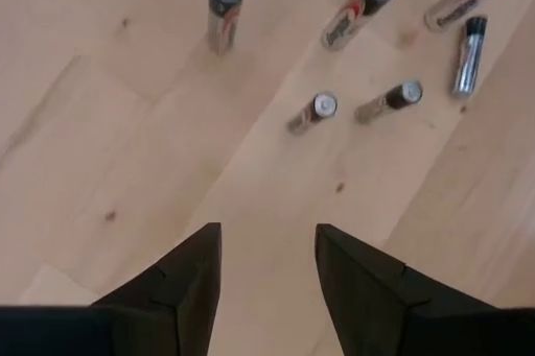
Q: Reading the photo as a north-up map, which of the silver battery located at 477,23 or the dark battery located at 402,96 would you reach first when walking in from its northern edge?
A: the silver battery
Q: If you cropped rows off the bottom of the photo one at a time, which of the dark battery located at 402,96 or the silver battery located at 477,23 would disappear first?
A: the dark battery
